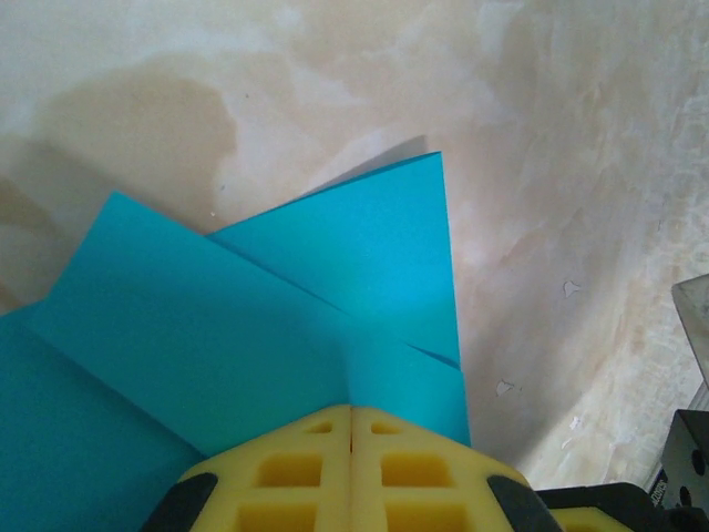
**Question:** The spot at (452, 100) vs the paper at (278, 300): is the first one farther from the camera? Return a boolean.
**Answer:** True

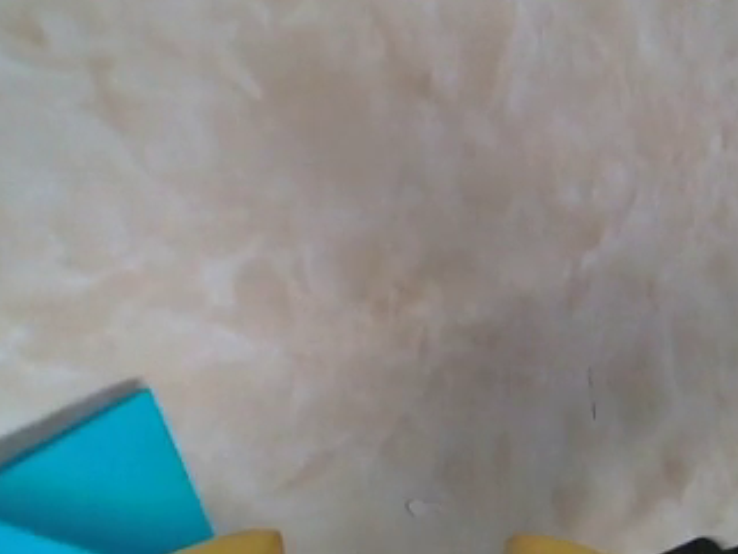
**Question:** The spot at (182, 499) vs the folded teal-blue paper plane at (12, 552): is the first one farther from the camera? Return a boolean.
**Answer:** True

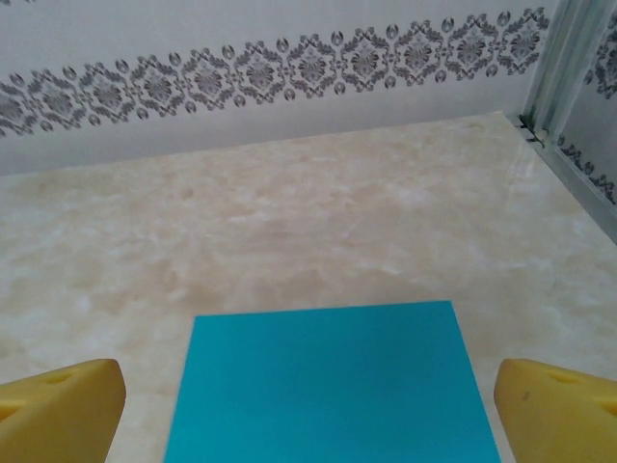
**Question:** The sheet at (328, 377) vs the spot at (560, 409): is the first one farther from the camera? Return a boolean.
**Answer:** True

